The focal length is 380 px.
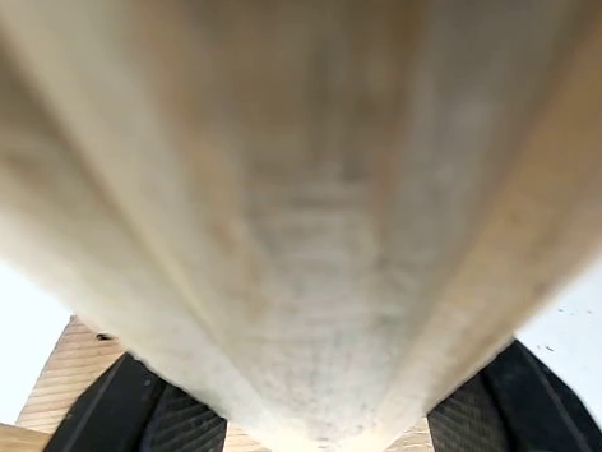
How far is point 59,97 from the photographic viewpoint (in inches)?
1.46

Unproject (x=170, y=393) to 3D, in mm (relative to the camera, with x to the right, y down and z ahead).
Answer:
(-21, 27, 60)

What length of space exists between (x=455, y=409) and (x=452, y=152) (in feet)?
0.162

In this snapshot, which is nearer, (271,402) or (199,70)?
(199,70)

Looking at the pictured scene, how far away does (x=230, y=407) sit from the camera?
0.068m

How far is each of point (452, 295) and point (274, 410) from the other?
1.50 inches

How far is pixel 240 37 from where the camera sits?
0.034 meters

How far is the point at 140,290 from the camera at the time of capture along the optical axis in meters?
0.050

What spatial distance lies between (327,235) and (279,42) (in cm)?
2.0

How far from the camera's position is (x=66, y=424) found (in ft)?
0.184

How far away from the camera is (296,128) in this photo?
0.123 feet

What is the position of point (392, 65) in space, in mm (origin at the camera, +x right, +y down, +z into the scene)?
(8, -14, 35)

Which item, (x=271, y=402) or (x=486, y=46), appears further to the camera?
(x=271, y=402)

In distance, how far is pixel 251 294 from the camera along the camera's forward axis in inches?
1.93

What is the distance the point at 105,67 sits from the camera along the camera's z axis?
36 mm

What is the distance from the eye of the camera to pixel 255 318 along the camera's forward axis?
0.052 m

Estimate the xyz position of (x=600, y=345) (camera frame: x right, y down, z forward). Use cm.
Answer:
(17.5, 7.0, 21.6)

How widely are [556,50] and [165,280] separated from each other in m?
0.047

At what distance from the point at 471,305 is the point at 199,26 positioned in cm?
4.5

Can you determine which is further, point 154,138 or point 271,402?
point 271,402
